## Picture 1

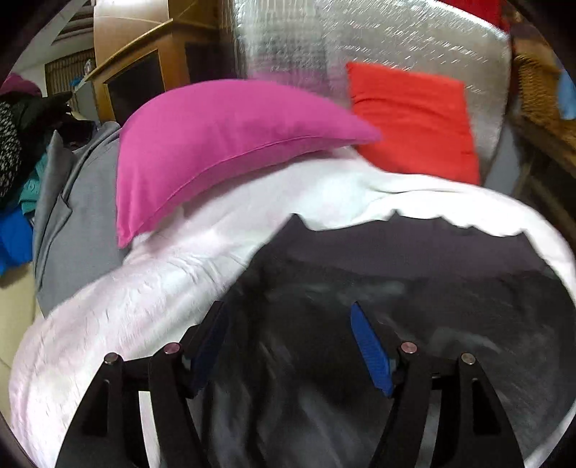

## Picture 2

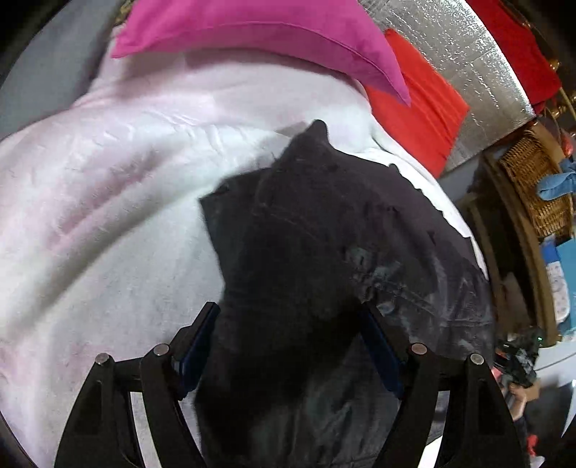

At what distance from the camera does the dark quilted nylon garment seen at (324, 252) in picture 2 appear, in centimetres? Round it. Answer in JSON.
{"result_cm": 13}
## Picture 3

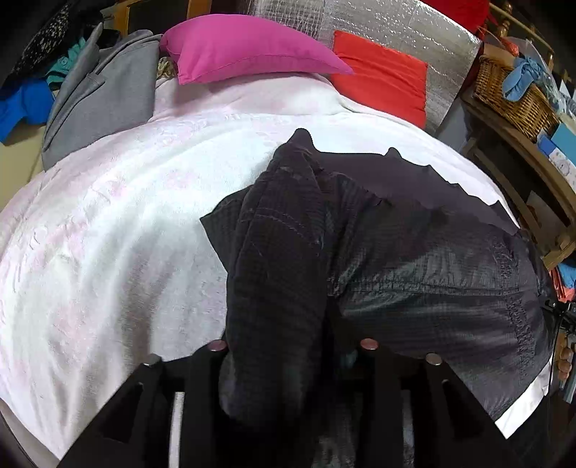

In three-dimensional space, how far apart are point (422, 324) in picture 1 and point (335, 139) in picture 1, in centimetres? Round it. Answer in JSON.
{"result_cm": 25}
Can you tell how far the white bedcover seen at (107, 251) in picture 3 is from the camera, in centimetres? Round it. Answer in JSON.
{"result_cm": 14}
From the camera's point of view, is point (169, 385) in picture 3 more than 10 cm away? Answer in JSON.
{"result": false}
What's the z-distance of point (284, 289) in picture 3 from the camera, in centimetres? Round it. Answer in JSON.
{"result_cm": 9}
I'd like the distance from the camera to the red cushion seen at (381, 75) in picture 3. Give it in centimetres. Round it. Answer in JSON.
{"result_cm": 54}
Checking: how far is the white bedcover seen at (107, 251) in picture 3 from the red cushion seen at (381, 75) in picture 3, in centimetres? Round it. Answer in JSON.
{"result_cm": 86}
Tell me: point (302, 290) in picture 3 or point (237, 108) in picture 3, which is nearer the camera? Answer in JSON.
{"result": "point (302, 290) in picture 3"}
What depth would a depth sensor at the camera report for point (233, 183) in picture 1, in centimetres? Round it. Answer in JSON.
{"result_cm": 31}
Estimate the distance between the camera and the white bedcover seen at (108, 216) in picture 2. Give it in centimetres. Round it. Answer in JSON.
{"result_cm": 10}
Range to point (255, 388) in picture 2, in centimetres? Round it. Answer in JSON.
{"result_cm": 9}
